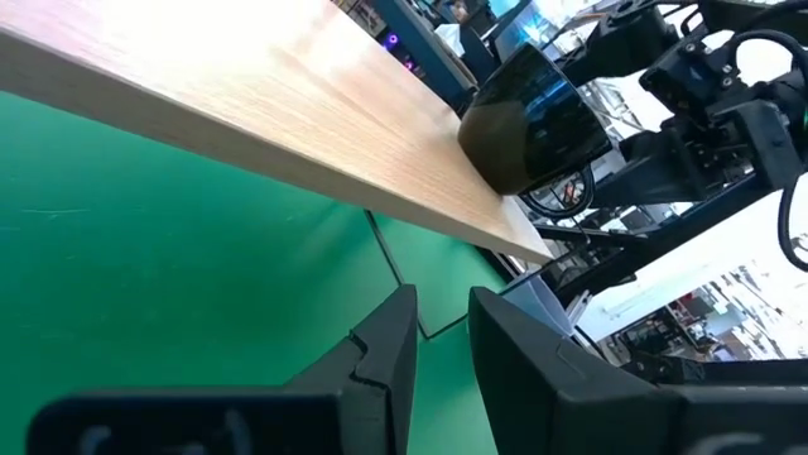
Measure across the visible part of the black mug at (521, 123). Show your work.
Actual span ≈ 9.5 cm
Endpoints: (489, 80), (562, 176)
Apparent span = √((562 - 489)² + (176 - 80)²) = 121 px
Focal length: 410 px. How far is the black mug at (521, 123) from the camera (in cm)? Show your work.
Distance = focal length · actual span / apparent span = 410 · 9.5 / 121 = 32.2 cm
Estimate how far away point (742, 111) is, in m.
0.255
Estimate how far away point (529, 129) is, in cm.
29.7
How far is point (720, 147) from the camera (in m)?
0.289
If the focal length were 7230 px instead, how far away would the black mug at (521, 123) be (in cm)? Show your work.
Distance = focal length · actual span / apparent span = 7230 · 9.5 / 121 = 567.6 cm
